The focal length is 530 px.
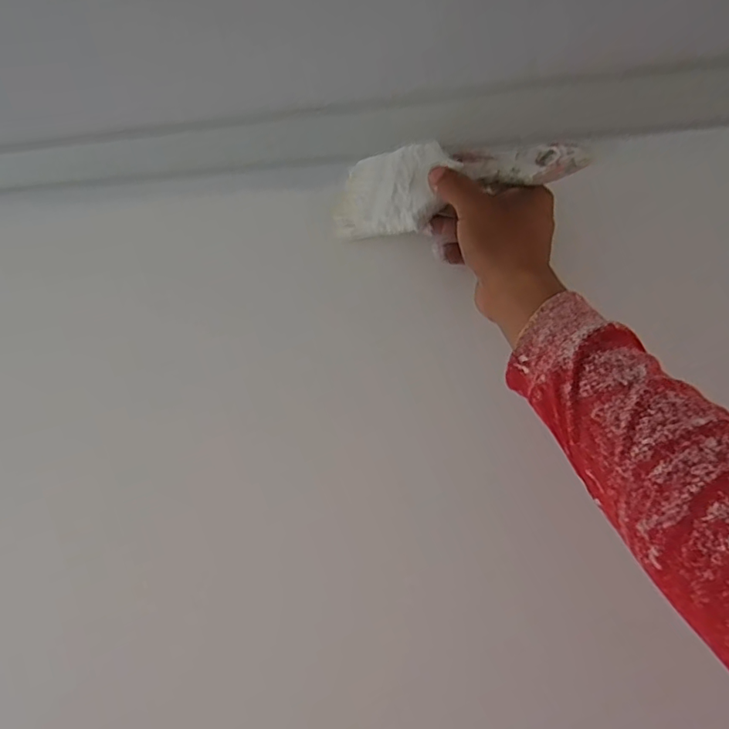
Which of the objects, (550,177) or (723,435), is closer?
(723,435)

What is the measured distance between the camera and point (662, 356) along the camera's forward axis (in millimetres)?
460

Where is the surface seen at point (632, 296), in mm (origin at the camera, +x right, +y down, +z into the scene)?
(238, -60, 469)

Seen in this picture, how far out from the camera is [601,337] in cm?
29.9

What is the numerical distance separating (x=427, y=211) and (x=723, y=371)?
260 millimetres

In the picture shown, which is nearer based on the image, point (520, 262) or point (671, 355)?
point (520, 262)

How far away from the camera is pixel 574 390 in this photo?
29.3cm

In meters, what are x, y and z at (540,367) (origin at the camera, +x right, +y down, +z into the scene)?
(0.104, 0.002, 0.314)

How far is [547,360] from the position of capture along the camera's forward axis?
310 mm

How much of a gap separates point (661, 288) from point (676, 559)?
268 millimetres

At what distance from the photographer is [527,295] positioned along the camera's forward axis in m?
0.340

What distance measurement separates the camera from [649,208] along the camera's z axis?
426mm

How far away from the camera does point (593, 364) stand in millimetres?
289

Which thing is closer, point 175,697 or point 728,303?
point 728,303

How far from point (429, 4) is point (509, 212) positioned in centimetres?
45.9

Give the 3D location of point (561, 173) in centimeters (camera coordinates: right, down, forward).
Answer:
(13.1, -12.7, 35.1)

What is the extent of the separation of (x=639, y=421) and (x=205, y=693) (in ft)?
2.235

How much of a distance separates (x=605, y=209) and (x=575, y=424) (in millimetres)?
265

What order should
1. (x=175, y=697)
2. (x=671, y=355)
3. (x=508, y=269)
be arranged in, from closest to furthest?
(x=508, y=269), (x=671, y=355), (x=175, y=697)

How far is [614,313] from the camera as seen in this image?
494mm

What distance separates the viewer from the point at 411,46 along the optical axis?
28.21 inches

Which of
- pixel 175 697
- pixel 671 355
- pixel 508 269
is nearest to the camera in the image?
pixel 508 269

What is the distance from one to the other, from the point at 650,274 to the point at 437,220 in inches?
7.31
